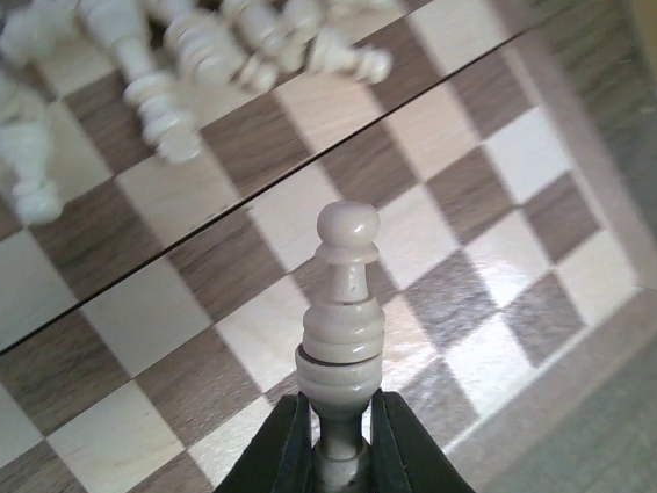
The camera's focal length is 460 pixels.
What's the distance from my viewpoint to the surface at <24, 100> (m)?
0.132 meters.

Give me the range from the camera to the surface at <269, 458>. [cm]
6.4 centimeters.

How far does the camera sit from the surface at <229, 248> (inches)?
6.1 inches.

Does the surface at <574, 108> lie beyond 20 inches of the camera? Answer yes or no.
No.

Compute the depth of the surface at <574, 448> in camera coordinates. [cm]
21.2 centimeters.

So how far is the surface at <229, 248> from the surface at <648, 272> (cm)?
18.1 centimeters.

